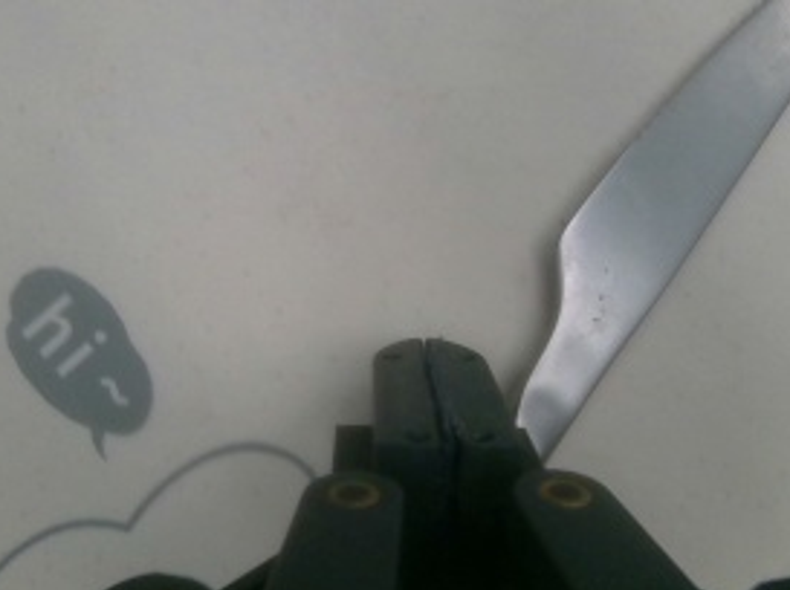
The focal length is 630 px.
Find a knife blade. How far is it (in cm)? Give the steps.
Position in the image: (655, 218)
Endpoints: (612, 170), (700, 230)
Apparent size = √((700 − 612)² + (230 − 170)²) = 107 px
Actual size ≈ 2.0 cm
Depth = focal length × actual size ÷ apparent size = 630 × 2.0 ÷ 107 = 11.8 cm
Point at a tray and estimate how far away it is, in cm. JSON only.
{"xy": [192, 148], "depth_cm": 11.2}
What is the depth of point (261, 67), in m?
0.113
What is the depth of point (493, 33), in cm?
11.7
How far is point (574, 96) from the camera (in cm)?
11.7
